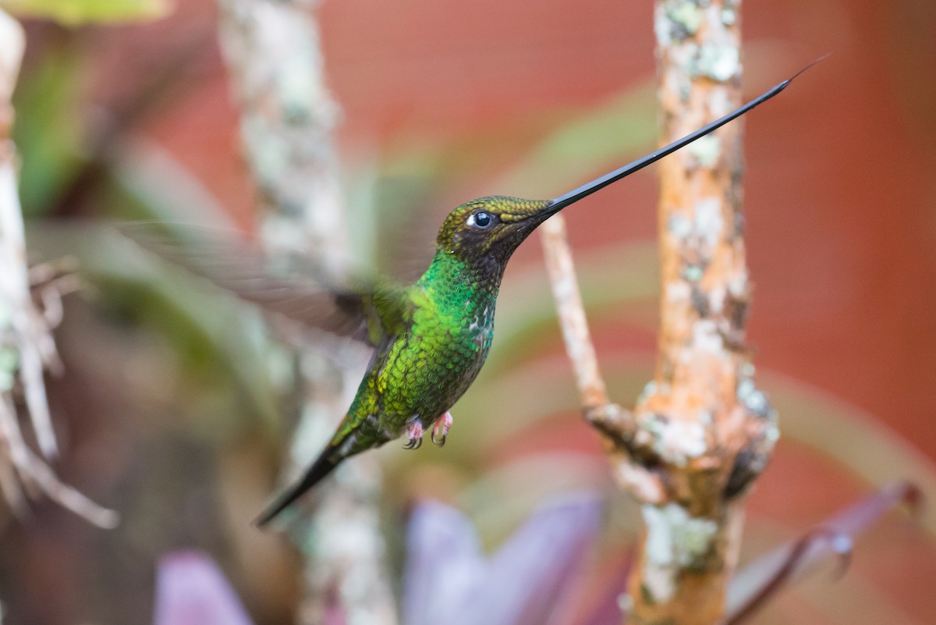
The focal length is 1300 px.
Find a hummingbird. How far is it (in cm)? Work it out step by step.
Location: (423, 316)
Edge pixels: (259, 517), (806, 69)
Apparent size = √((806 − 259)² + (517 − 69)²) = 707 px
Actual size ≈ 21.0 cm
Depth = focal length × actual size / apparent size = 1300 × 21.0 / 707 = 38.6 cm
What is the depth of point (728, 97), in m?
0.415
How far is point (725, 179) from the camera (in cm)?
41.5
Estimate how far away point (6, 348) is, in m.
0.519
